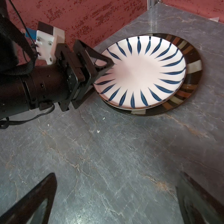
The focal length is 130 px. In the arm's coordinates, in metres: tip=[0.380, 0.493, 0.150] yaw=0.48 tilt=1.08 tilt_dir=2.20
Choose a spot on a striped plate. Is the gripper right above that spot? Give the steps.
Striped plate: pixel (141, 71)
Going straight down, the gripper lands at: (135, 190)
Offset right in the picture ≈ 0.037 m
Offset up in the picture ≈ 0.208 m
Picture right, in the arm's axes = (cos(yaw), sin(yaw)) = (cos(0.48), sin(0.48)) = (0.887, 0.462)
Picture up, in the arm's axes = (-sin(yaw), cos(yaw)) = (-0.462, 0.887)
Move = offset right × picture right + offset up × picture up = 0.037 × (0.887, 0.462) + 0.208 × (-0.462, 0.887) = (-0.063, 0.202) m
Target = tip + move = (0.380, 0.493) + (-0.063, 0.202) = (0.317, 0.695) m
Distance to move = √((-0.063)² + 0.202²) = 0.212 m
Lined up (within 0.02 m)? 0.212 ≥ 0.02, so no
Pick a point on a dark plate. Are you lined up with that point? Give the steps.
Dark plate: pixel (189, 77)
Going straight down, the gripper lands at: (135, 190)
Offset right in the picture ≈ 0.126 m
Offset up in the picture ≈ 0.172 m
Picture right, in the arm's axes = (cos(yaw), sin(yaw)) = (cos(0.48), sin(0.48)) = (0.887, 0.462)
Picture up, in the arm's axes = (-sin(yaw), cos(yaw)) = (-0.462, 0.887)
Move = offset right × picture right + offset up × picture up = 0.126 × (0.887, 0.462) + 0.172 × (-0.462, 0.887) = (0.032, 0.211) m
Target = tip + move = (0.380, 0.493) + (0.032, 0.211) = (0.412, 0.704) m
Distance to move = √(0.032² + 0.211²) = 0.213 m
Lined up (within 0.02 m)? 0.213 ≥ 0.02, so no
